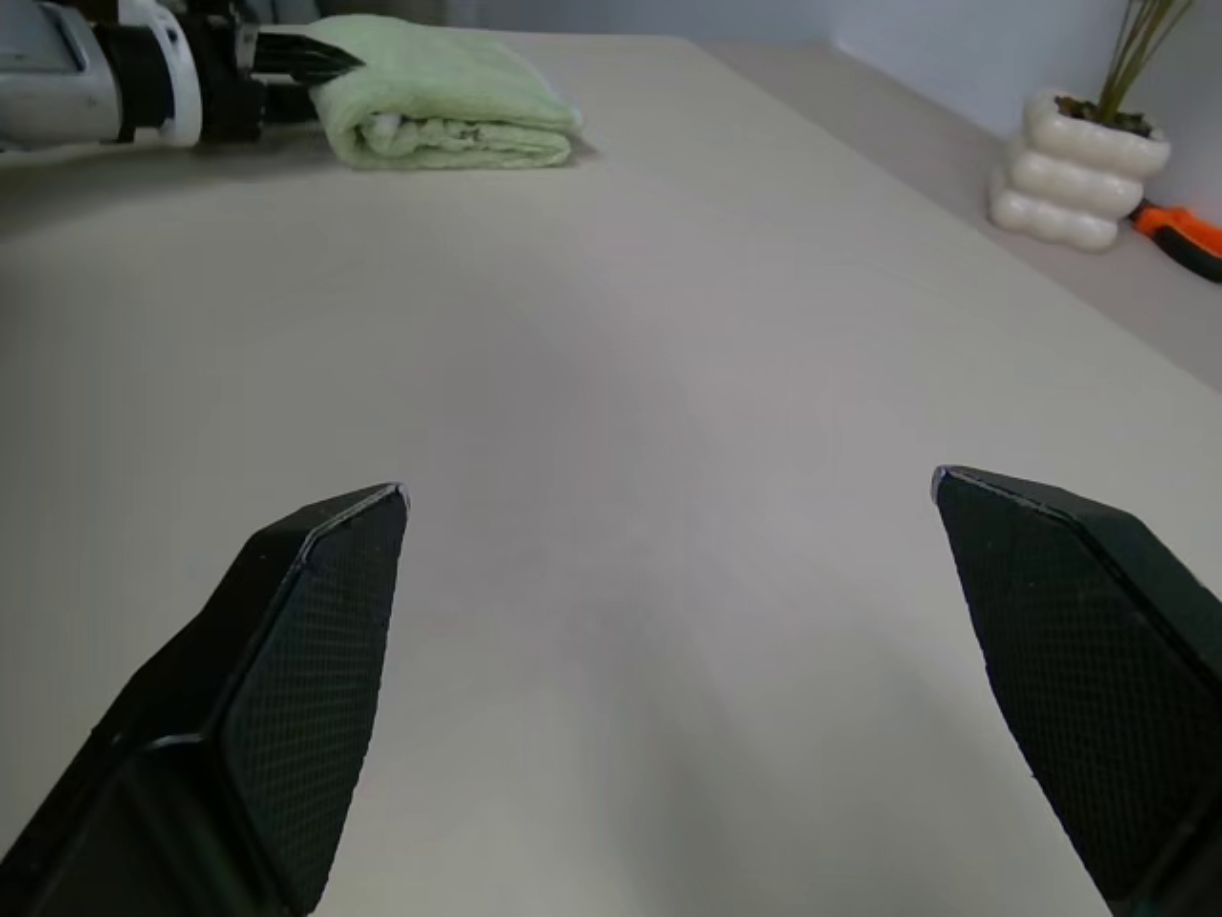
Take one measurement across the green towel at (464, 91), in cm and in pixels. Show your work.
Real size ≈ 15.0 cm
Opposite edges: (312, 91), (554, 91)
Apparent size = 554 − 312 = 242 px
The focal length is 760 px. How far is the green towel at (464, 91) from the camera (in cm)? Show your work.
Depth = focal length × real size ÷ apparent size = 760 × 15.0 ÷ 242 = 47.1 cm
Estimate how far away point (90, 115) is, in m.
0.361
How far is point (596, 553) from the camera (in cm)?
24.9
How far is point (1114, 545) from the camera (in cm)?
7.0
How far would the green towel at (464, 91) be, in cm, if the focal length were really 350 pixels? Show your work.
Depth = focal length × real size ÷ apparent size = 350 × 15.0 ÷ 242 = 21.7 cm
